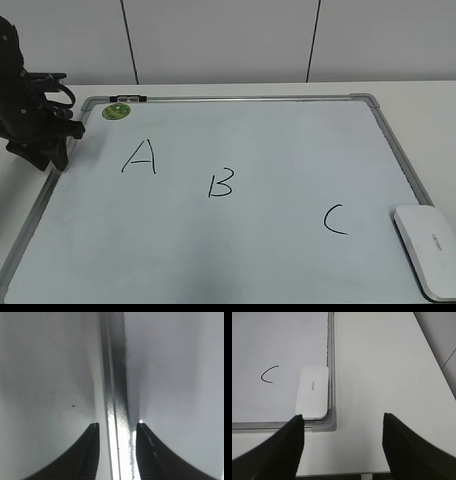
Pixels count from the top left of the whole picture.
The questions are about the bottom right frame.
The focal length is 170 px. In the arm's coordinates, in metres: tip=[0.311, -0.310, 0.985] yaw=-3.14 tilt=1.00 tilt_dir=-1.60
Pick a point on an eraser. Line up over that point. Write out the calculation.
Eraser: pixel (313, 392)
Where the gripper would land: (335, 470)
Error right in the image ≈ -0.048 m
Error up in the image ≈ 0.144 m
Image right, in the arm's axes = (cos(yaw), sin(yaw)) = (cos(-3.14), sin(-3.14)) = (-1.000, -0.002)
Image up, in the arm's axes = (-sin(yaw), cos(yaw)) = (0.002, -1.000)
Move = error right · image right + error up · image up = -0.048 · (-1.000, -0.002) + 0.144 · (0.002, -1.000) = (0.048, -0.144) m
Goal = tip + move = (0.311, -0.310) + (0.048, -0.144) = (0.359, -0.454) m
Distance to move = √(0.048² + (-0.144)²) = 0.152 m
Already lined up (within 0.02 m)? 0.152 ≥ 0.02, so no
